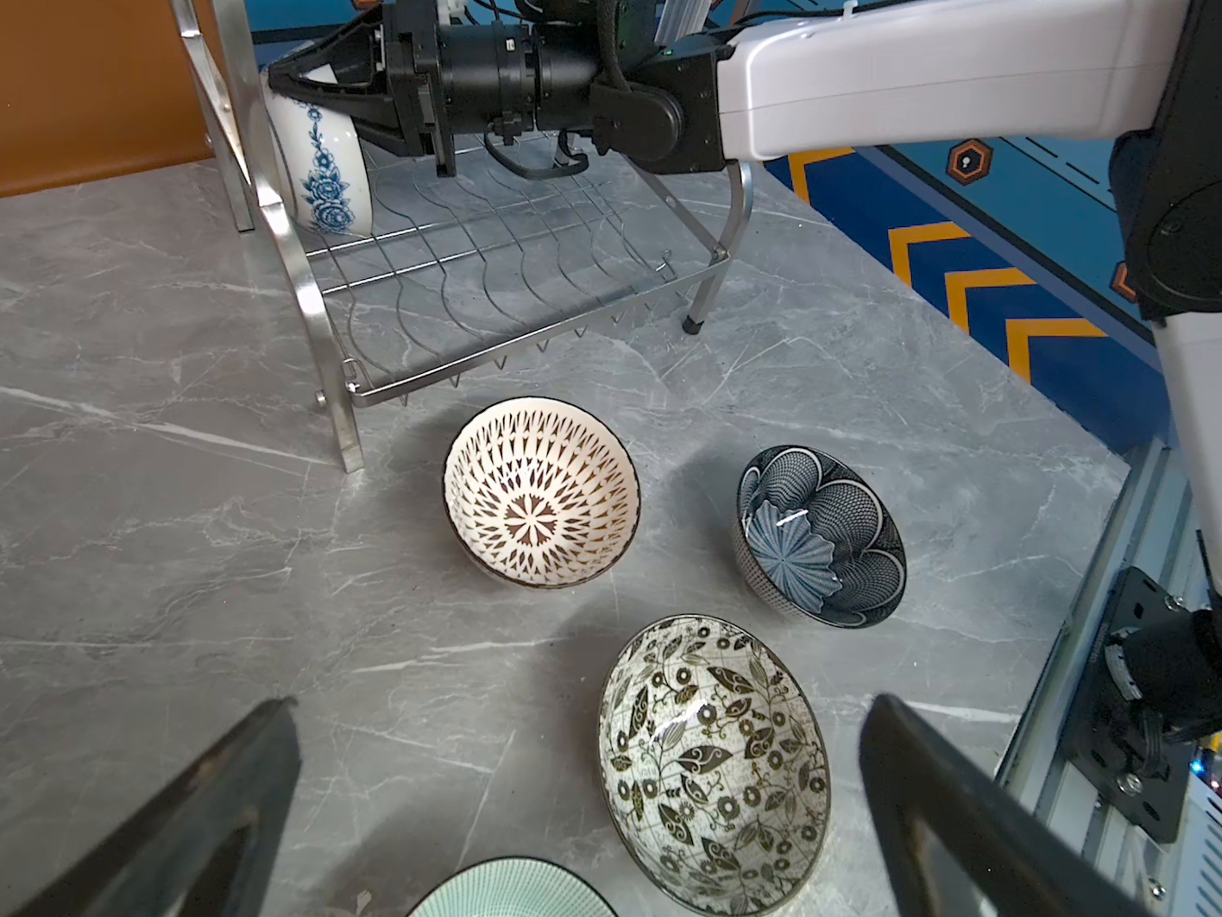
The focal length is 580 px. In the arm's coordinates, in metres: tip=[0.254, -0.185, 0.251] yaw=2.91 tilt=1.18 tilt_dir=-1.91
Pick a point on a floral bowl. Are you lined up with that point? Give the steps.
Floral bowl: at (708, 735)
Spot straight below the gripper: (460, 850)
Gap right in the picture: about 0.127 m
Gap up in the picture: about 0.049 m
Picture right, in the arm's axes = (cos(yaw), sin(yaw)) = (cos(2.91), sin(2.91)) = (-0.973, 0.230)
Picture up, in the arm's axes = (-sin(yaw), cos(yaw)) = (-0.230, -0.973)
Move = gap right * picture right + gap up * picture up = 0.127 * (-0.973, 0.230) + 0.049 * (-0.230, -0.973) = (-0.135, -0.018) m
Target = tip + move = (0.254, -0.185) + (-0.135, -0.018) = (0.119, -0.203) m
Distance to move = sqrt((-0.135)^2 + (-0.018)^2) = 0.136 m
Lined up (within 0.02 m)? 0.136 >= 0.02, so no
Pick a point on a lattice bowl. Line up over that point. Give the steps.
Lattice bowl: at (541, 471)
Spot straight below the gripper: (460, 850)
Gap right in the picture: about 0.026 m
Gap up in the picture: about 0.187 m
Picture right, in the arm's axes = (cos(yaw), sin(yaw)) = (cos(2.91), sin(2.91)) = (-0.973, 0.230)
Picture up, in the arm's axes = (-sin(yaw), cos(yaw)) = (-0.230, -0.973)
Move = gap right * picture right + gap up * picture up = 0.026 * (-0.973, 0.230) + 0.187 * (-0.230, -0.973) = (-0.068, -0.176) m
Target = tip + move = (0.254, -0.185) + (-0.068, -0.176) = (0.186, -0.361) m
Distance to move = sqrt((-0.068)^2 + (-0.176)^2) = 0.189 m
Already lined up (within 0.02 m)? 0.189 >= 0.02, so no
